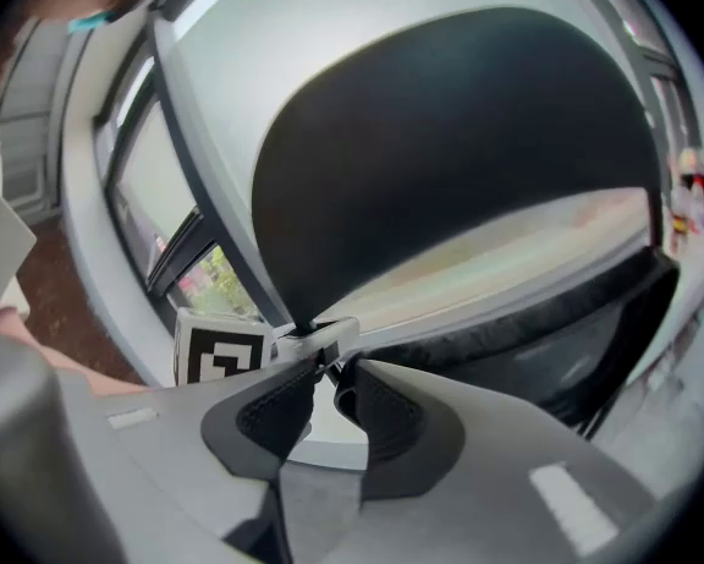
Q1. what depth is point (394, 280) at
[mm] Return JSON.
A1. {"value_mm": 560}

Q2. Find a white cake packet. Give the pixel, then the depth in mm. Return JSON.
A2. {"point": null, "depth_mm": null}

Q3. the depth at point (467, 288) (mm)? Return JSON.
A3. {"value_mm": 515}

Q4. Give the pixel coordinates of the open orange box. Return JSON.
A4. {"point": null}

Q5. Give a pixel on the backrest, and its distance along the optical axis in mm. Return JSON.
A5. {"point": [451, 159], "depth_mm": 116}

